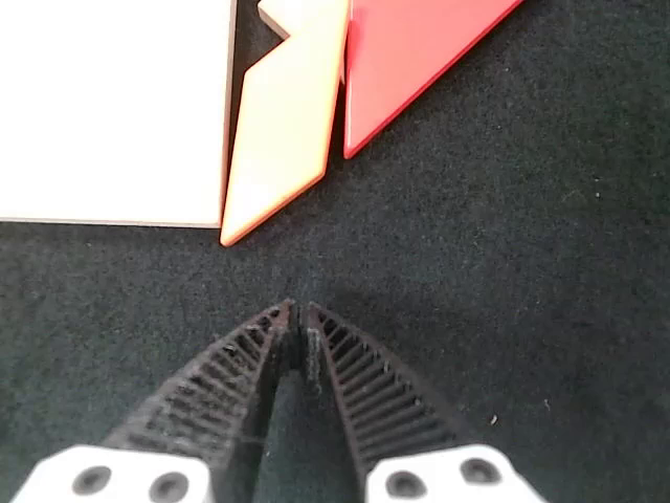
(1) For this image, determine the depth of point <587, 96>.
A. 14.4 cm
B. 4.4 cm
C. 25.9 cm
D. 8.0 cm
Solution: A
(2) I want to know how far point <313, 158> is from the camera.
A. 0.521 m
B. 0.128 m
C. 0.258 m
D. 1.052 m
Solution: B
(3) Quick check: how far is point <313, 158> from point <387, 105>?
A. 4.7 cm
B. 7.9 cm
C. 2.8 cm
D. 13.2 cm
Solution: C
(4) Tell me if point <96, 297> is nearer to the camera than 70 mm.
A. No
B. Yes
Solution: A
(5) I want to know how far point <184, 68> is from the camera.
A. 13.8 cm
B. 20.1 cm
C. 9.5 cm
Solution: A
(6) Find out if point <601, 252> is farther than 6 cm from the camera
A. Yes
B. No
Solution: A
